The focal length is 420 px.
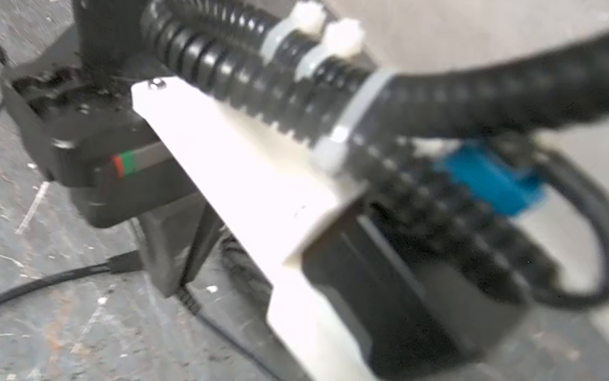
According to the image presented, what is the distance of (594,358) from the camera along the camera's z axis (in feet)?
1.359

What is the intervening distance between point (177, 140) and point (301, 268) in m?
0.043

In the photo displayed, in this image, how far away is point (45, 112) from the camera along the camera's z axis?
4.15 inches

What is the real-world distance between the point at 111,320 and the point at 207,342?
6.6 centimetres

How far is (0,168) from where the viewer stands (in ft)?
0.894

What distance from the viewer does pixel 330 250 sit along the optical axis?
9.0 centimetres

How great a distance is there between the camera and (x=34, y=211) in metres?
0.268

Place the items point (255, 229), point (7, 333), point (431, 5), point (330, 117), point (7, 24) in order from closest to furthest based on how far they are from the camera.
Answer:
point (330, 117) < point (255, 229) < point (7, 333) < point (7, 24) < point (431, 5)

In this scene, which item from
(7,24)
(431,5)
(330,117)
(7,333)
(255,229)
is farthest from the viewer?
(431,5)

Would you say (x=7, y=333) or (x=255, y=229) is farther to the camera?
(x=7, y=333)

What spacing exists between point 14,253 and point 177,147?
0.223m

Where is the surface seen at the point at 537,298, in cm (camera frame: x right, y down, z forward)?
(3.2, 1.5, 7.6)

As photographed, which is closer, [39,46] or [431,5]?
[39,46]

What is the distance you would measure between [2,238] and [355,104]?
0.279 m

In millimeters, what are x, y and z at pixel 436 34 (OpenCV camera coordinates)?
(131, -157, 514)

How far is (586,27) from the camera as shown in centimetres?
42.7

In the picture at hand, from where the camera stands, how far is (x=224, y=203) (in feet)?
0.334

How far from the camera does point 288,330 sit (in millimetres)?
105

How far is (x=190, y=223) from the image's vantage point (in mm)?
157

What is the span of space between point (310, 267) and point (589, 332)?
406 mm

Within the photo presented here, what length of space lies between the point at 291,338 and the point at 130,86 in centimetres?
7.9

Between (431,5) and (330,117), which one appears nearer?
(330,117)

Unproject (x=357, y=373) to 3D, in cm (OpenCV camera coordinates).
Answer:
(0.9, 3.5, 9.4)
